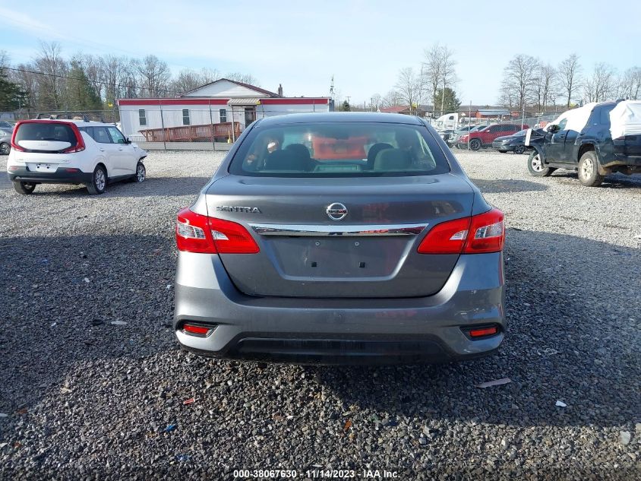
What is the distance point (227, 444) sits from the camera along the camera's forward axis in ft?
8.33

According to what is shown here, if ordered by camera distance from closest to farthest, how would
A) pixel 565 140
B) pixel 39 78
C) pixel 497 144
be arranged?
pixel 565 140 < pixel 497 144 < pixel 39 78

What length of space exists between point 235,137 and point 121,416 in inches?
1502

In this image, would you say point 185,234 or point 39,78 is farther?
point 39,78

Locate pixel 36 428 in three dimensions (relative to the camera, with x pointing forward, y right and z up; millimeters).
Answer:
(2637, -1531, -1014)

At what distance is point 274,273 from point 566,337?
2468 millimetres

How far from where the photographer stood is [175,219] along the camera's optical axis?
7928 millimetres

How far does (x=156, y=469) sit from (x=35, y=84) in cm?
8627

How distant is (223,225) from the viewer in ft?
8.17

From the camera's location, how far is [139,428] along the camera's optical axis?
2646 mm

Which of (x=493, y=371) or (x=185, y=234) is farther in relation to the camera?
(x=493, y=371)

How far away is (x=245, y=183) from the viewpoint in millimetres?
2687

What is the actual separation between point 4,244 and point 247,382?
515cm

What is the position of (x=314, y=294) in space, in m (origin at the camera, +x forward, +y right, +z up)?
(2.46, -0.03, -0.27)

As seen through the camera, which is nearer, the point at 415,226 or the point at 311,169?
the point at 415,226

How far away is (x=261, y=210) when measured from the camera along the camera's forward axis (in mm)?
2439

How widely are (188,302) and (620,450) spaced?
231 centimetres

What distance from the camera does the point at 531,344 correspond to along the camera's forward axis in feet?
11.7

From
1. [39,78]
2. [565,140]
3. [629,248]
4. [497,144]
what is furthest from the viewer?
[39,78]

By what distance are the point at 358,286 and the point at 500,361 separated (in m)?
1.50

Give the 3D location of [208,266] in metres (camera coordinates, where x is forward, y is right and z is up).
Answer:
(2.53, -0.58, -0.13)

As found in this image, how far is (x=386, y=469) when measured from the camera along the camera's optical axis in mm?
2373

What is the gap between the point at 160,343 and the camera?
3.61 m
